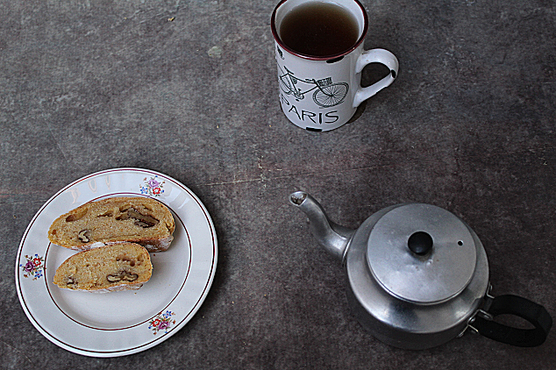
I'd like the distance from the camera to the white ceramic plate. Tell me briefly.
Answer:
Around 0.683 m.
How far away from the viewer does the teapot lid sit? Tell me briefly.
Answer:
Somewhere near 0.554 m.
Tell me the distance from the camera to the metal teapot. Tell me briefly.
Answer:
0.561 m from the camera.
